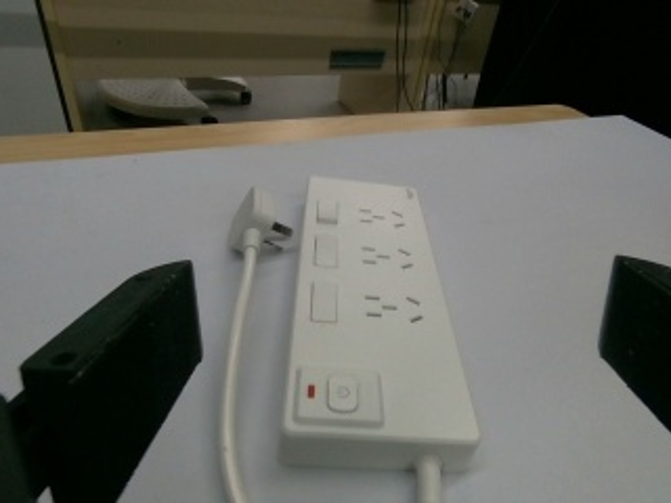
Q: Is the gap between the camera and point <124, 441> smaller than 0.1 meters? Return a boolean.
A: true
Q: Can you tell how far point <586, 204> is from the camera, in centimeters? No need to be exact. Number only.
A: 43
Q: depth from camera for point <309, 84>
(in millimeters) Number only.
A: 2330
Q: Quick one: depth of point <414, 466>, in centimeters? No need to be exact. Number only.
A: 20
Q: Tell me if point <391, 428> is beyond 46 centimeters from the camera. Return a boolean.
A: false
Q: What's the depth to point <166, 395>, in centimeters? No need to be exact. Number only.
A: 8
